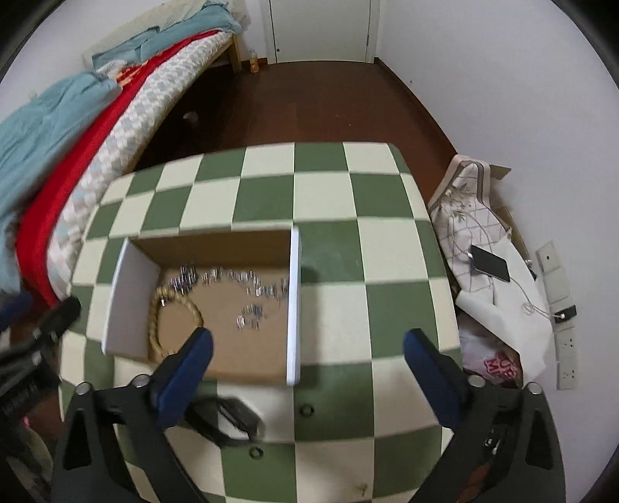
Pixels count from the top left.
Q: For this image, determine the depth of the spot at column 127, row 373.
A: I'd estimate 7.8 in.
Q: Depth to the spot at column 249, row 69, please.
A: I'd estimate 58.5 in.
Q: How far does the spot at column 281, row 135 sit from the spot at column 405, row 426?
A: Around 45.2 in.
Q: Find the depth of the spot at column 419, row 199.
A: The camera is 11.2 in from the spot at column 419, row 199.
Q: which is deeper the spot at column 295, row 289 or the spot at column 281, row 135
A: I'd go with the spot at column 281, row 135.
